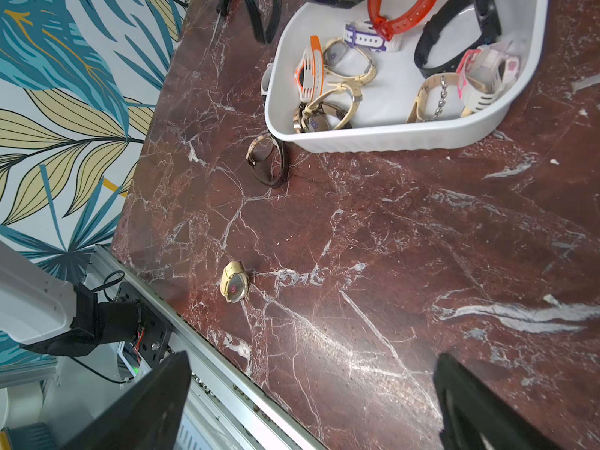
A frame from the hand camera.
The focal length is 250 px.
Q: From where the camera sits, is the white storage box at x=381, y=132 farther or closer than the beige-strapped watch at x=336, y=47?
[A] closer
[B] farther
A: [A]
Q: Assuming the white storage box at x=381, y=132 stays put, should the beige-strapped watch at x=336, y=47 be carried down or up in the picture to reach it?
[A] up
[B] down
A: [B]
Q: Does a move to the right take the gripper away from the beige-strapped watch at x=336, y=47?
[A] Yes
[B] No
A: [B]
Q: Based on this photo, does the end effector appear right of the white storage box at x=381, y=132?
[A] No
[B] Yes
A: [A]
